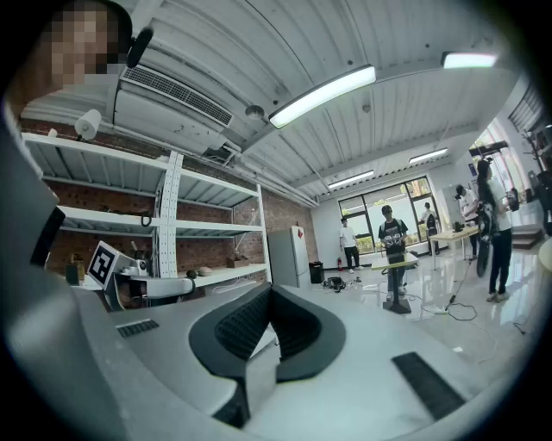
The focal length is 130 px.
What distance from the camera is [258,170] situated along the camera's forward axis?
6.724 feet

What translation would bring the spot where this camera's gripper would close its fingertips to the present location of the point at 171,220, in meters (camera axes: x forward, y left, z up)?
(0.608, 0.664, 0.040)

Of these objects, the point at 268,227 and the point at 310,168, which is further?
the point at 310,168

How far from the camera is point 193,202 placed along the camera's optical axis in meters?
1.382

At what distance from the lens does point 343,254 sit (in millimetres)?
4122

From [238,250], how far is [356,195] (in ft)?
14.417

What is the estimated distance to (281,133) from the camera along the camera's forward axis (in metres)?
1.775

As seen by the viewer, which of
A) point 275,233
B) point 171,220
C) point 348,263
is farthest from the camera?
point 348,263

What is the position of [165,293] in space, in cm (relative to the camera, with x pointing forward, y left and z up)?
(13.8, 15.7, -10.7)

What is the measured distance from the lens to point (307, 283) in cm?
214.3

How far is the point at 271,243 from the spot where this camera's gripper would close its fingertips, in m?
2.262

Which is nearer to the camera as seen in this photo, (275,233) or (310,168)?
(275,233)

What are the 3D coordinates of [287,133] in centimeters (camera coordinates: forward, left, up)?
(180.5, -19.9, 133.6)

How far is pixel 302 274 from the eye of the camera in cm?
205.8

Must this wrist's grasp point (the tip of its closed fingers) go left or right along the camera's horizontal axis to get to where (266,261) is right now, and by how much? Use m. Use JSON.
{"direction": "left", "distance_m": 0.086}

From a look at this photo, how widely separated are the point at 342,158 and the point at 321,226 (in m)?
2.688

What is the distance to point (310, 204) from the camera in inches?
171.17

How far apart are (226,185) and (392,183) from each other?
5029 mm

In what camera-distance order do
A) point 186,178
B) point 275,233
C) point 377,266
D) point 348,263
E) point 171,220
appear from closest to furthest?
1. point 171,220
2. point 186,178
3. point 377,266
4. point 275,233
5. point 348,263

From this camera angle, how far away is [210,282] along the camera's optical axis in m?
0.821

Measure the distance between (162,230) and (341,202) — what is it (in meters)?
5.076

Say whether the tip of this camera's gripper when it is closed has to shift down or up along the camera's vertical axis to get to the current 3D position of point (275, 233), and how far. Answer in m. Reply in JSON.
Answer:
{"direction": "down", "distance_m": 0.213}

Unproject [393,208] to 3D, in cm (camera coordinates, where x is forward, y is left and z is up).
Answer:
(344.4, -395.8, 33.5)

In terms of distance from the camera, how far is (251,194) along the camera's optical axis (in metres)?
1.426

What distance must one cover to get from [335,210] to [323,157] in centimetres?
253.1

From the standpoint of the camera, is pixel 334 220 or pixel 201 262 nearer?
pixel 201 262

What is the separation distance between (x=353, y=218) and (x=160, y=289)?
5.105 meters
